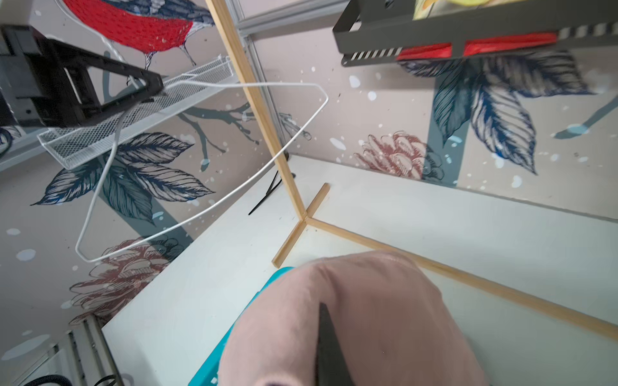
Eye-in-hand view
depth from camera for the surface at x=182, y=142
No need to be exact. Don't use digits.
Answer: six hundred twenty-eight millimetres
Is it the surface at x=359, y=46 or the surface at x=222, y=254 that's closer to the camera?
Answer: the surface at x=359, y=46
Distance from camera: which is greater, the surface at x=176, y=140 or the surface at x=115, y=368?
Answer: the surface at x=176, y=140
Camera distance of the surface at x=516, y=195? No need to be exact. Don't use digits.
Answer: five hundred fourteen millimetres
Give me the range from the camera to the surface at x=343, y=213. No need to be exact. Don't use digits.
Answer: five hundred eighty-seven millimetres
How distant is the surface at x=359, y=46 from the surface at x=182, y=142? No need to be exact. Don't use digits.
Answer: five hundred thirty-three millimetres
The surface at x=176, y=140 from the surface at x=516, y=195, distance? No need to be exact. Don't use digits.
Answer: eight hundred eighty-seven millimetres
Please determine how far apart the surface at x=222, y=254 and the surface at x=115, y=368 are. No need to be exact. Don't use digits.
Answer: two hundred seventy-seven millimetres
